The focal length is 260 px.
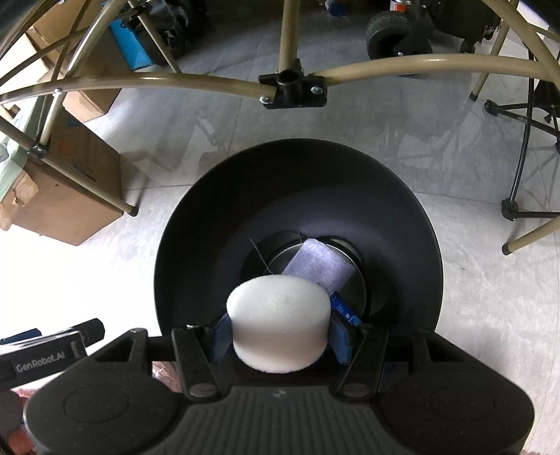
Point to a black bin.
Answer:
[297,195]

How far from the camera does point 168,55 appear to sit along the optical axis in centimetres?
49.4

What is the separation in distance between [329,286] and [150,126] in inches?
24.79

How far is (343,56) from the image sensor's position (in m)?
0.546

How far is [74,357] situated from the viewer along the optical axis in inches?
4.07

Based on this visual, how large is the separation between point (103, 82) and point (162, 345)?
207 mm

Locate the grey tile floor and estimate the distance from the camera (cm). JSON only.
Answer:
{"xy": [471, 297], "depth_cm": 38.2}

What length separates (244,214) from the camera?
0.269 metres

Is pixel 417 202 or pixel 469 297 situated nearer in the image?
pixel 417 202

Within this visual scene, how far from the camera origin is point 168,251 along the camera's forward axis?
201mm

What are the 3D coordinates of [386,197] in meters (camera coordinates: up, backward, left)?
(0.045, -0.199, -0.086)

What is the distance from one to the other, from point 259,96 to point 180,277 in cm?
16.3

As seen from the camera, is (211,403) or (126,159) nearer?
(211,403)

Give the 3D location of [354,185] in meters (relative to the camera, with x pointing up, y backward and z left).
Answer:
(0.060, -0.224, -0.066)

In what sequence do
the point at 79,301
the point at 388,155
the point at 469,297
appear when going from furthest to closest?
1. the point at 79,301
2. the point at 388,155
3. the point at 469,297

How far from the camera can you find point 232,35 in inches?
25.60

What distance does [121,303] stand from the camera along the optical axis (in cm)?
49.7

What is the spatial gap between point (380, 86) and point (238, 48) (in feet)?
1.516

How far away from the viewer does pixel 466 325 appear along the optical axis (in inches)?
14.71

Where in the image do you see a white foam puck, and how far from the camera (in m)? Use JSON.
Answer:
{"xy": [279, 322], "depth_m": 0.110}
